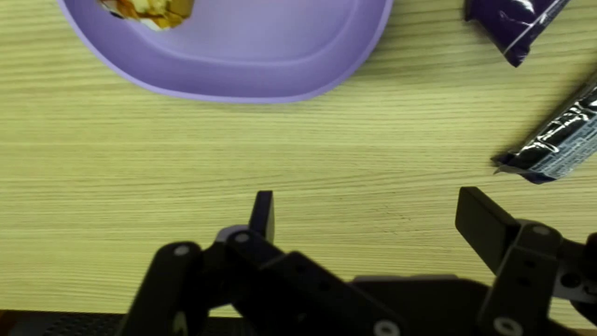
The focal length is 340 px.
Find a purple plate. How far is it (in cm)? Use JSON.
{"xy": [255, 50], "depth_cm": 22.5}
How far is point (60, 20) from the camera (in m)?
0.23
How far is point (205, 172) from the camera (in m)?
0.29
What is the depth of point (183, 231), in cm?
32.7
